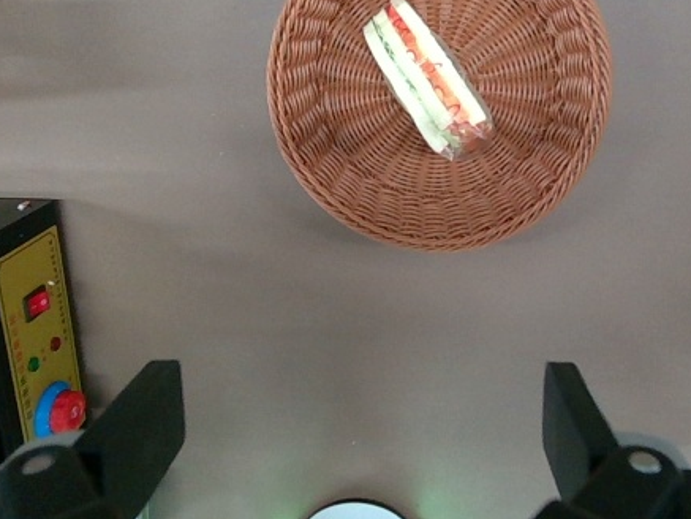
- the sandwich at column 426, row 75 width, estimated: 5.3 cm.
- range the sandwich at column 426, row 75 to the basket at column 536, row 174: 15.3 cm.
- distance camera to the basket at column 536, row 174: 56.3 cm.
